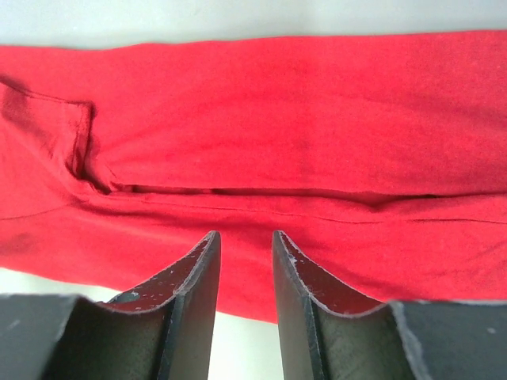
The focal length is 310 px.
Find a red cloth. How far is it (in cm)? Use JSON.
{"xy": [319, 138], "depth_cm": 23.8}
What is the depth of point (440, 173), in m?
0.217
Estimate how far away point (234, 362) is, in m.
0.296
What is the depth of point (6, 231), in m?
0.354
